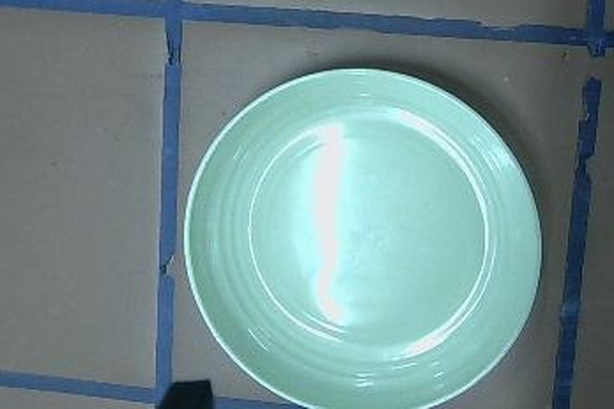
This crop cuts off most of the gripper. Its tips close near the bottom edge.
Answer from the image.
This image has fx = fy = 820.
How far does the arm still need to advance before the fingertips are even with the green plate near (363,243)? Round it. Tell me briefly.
13 inches or so.

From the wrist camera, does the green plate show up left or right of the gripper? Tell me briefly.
Left, no doubt.

